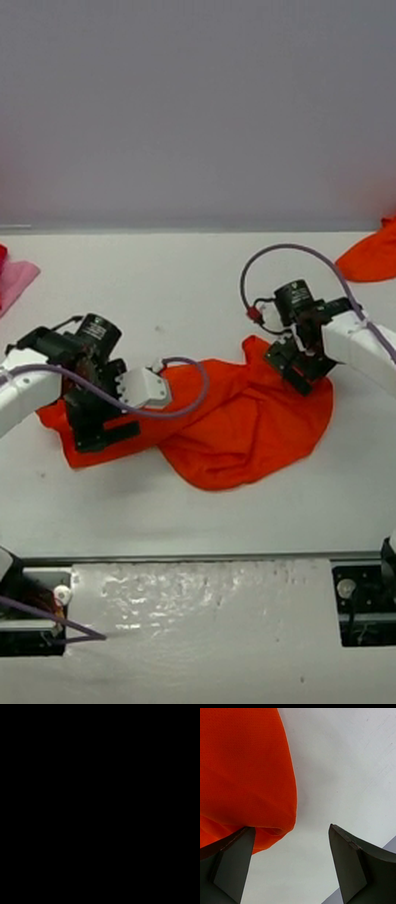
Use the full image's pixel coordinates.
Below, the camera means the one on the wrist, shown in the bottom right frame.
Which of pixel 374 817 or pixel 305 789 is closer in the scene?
pixel 305 789

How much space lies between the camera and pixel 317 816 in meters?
0.226

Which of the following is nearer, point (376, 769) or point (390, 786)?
point (376, 769)

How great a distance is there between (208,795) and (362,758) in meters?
0.175

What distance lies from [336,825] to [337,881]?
304 mm

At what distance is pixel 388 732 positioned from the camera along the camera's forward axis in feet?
0.630

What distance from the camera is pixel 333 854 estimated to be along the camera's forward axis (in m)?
0.134

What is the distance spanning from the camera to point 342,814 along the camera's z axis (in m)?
0.245

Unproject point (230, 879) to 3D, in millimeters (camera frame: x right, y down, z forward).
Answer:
(-40, 43, 92)

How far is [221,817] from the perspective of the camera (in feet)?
0.396

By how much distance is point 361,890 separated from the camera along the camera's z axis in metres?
0.080

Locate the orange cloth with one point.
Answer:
(223, 769)

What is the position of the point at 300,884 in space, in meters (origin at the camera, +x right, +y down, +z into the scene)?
(0.006, 0.158, 0.323)

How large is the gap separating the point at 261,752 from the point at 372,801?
0.661 ft

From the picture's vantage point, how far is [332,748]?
17.3 cm

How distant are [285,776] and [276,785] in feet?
0.041

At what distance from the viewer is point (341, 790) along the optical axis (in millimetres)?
216

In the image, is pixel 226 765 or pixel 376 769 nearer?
pixel 226 765
